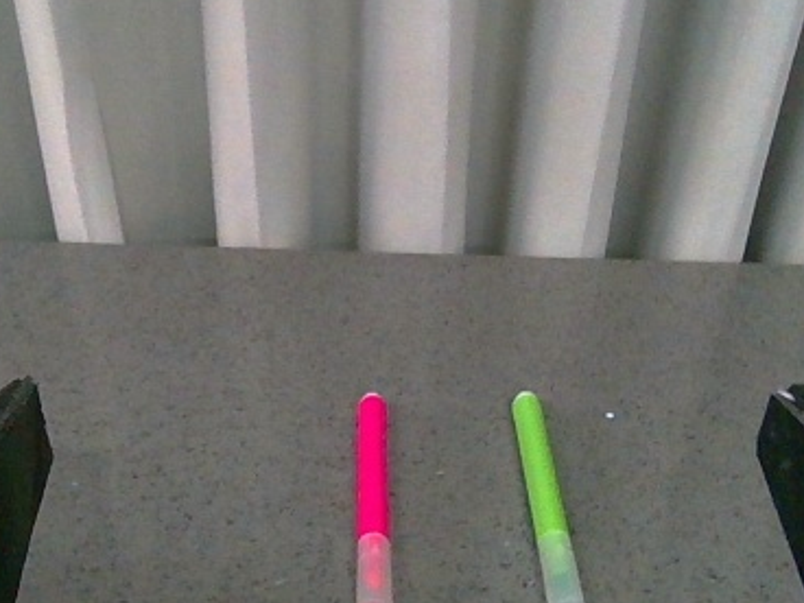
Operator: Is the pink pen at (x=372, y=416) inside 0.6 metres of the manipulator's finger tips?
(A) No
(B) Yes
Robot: (B)
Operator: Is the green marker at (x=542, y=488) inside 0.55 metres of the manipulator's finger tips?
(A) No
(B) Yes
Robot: (B)
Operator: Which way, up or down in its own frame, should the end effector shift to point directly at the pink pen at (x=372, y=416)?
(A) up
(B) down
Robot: (B)
